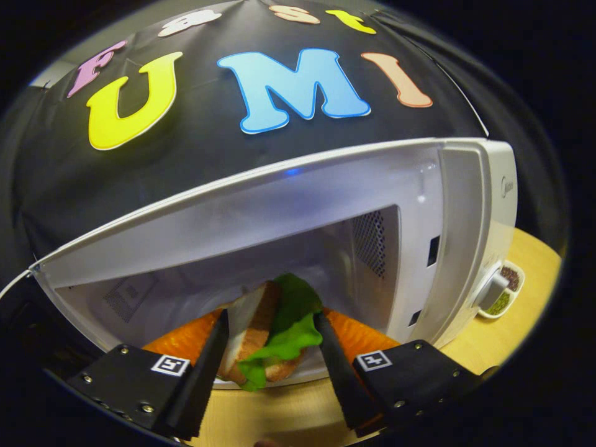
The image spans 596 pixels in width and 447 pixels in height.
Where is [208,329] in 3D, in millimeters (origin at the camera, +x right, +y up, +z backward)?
(-51, -73, -95)

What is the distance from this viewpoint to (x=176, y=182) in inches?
13.38

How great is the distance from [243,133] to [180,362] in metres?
0.41

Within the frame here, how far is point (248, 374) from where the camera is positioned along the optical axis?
9.4cm

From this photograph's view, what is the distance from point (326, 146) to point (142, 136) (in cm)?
40.8

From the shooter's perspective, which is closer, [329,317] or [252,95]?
[329,317]

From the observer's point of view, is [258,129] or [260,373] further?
[258,129]

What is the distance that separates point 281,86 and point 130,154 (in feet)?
1.26

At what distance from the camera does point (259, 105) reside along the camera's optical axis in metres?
0.35

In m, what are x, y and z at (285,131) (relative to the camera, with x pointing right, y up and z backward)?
(-0.020, 0.215, -0.374)

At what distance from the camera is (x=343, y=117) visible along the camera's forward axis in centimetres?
39.6

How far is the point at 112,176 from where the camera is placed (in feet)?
0.95

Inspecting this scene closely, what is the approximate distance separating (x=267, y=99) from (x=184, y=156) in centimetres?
22.7

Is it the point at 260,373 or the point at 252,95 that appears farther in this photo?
the point at 252,95

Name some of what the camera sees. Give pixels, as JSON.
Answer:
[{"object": "white microwave", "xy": [466, 205]}]

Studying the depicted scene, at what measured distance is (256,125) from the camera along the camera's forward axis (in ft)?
1.18

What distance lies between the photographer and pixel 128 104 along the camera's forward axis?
26.0cm

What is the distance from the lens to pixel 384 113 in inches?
16.29
